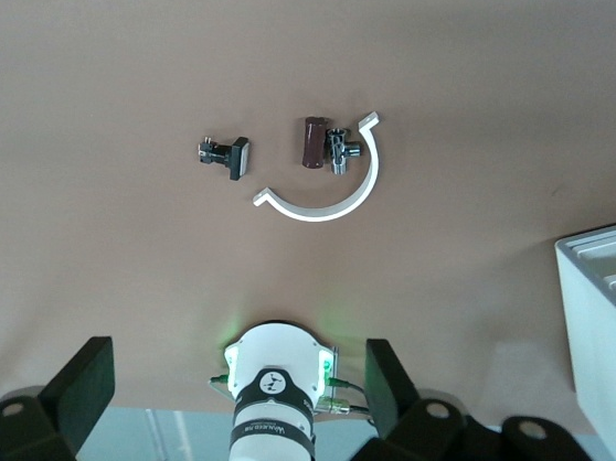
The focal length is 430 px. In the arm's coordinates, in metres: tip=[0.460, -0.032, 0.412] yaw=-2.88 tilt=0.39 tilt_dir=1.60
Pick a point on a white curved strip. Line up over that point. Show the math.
White curved strip: at (300, 213)
Spot straight below the gripper: (287, 101)
Gap right in the picture ≈ 0.020 m
Gap up in the picture ≈ -0.154 m
Picture right, in the arm's axes = (cos(yaw), sin(yaw)) = (cos(-2.88), sin(-2.88)) = (-0.966, -0.259)
Picture up, in the arm's axes = (-sin(yaw), cos(yaw)) = (0.259, -0.966)
Move = gap right × picture right + gap up × picture up = 0.020 × (-0.966, -0.259) + (-0.154) × (0.259, -0.966) = (-0.059, 0.144) m
Target = tip + move = (0.460, -0.032) + (-0.059, 0.144) = (0.401, 0.112) m
Length of the move = √((-0.059)² + 0.144²) = 0.156 m
Already lined up (within 0.02 m)? 0.156 ≥ 0.02, so no
